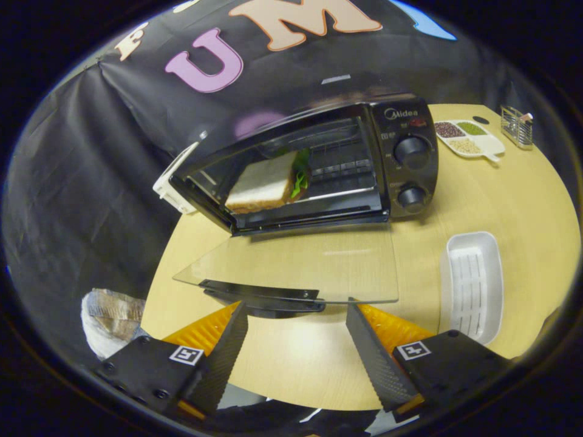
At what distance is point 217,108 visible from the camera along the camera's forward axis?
23.97 inches

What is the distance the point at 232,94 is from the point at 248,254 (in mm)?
634

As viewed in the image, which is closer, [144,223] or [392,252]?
[392,252]

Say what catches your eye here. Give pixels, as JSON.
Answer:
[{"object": "dark curved handle", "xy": [263, 296]}]

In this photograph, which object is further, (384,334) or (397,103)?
(397,103)

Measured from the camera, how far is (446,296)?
15.5cm

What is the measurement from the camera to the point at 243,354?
0.23 meters

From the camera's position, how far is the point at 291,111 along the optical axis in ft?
0.61

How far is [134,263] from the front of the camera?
2.261 feet

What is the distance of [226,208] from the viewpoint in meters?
0.33

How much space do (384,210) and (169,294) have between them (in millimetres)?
515

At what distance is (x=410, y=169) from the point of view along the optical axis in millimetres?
160

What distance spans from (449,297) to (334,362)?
163 millimetres

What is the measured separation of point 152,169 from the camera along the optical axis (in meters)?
0.75

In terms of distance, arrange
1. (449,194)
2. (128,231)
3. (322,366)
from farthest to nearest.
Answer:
(128,231)
(449,194)
(322,366)

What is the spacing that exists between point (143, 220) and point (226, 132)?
0.77 m

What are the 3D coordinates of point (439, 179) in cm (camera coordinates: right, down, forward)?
(25.1, -8.0, 26.4)

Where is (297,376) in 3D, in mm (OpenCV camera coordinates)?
(5, 240, 184)
